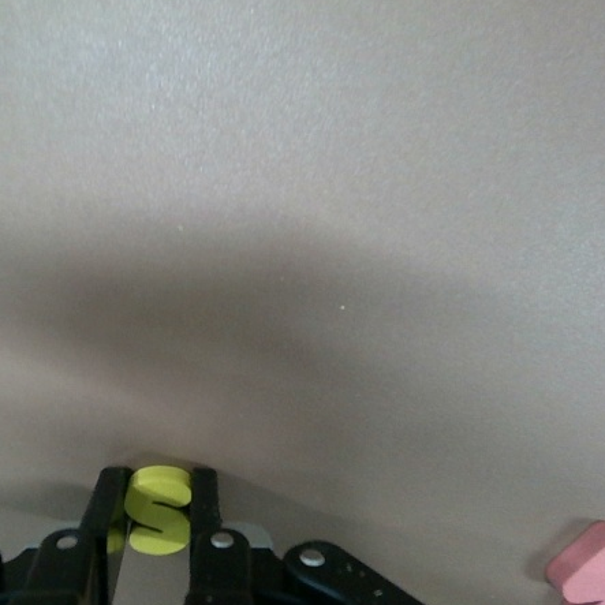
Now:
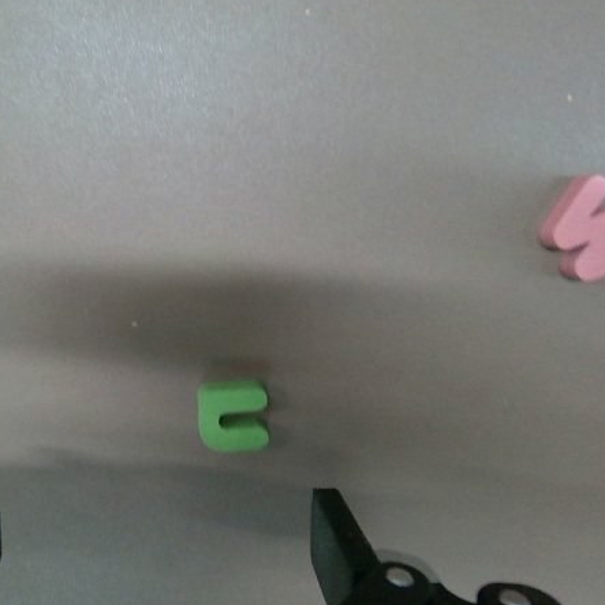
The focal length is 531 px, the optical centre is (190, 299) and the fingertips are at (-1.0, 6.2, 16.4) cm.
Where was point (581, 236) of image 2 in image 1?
[593, 595]
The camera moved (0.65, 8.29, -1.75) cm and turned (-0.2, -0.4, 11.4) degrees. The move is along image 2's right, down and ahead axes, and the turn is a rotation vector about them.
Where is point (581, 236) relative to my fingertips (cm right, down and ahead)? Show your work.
Match in image 1: (593, 595)
Lens distortion: small
Without the rotation = (593, 595) rotated by (0.2, 0.4, -11.4) degrees = (649, 508)
Shift in y = 508 - 236 = 272 px
Pixels from centre = 508 - 299 = 209 px
Depth = (focal length × move down - pixels from centre × move ahead) / shift = (531 × 8.29 - 209 × (-1.75)) / 272 = (4401.99 - (-365.75)) / 272 = 4767.74 / 272 = 17.5 cm
Right of the camera ≈ 13.1 cm
Down from the camera ≈ -2.1 cm
Offset = (right, down, depth) - fingertips = (13.1, -2.1, 17.5) - (-1.0, 6.2, 16.4) = (14.1, -8.3, 1.1) cm
Between the fingers? no
